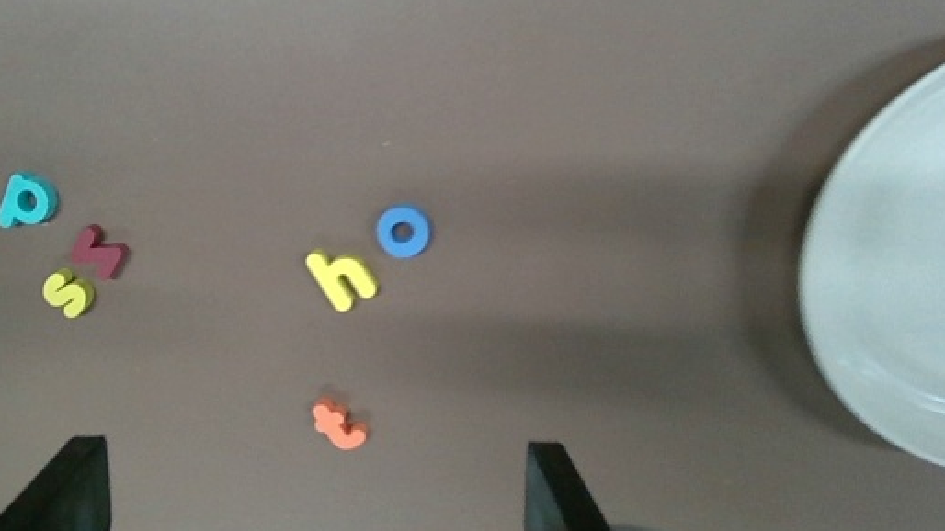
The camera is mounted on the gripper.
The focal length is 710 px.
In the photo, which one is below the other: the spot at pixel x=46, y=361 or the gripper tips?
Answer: the gripper tips
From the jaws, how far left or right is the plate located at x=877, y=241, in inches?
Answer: right by 9.3 inches
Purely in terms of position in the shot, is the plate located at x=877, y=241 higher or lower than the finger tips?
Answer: higher
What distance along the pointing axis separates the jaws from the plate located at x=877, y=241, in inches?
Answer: roughly 5.9 inches
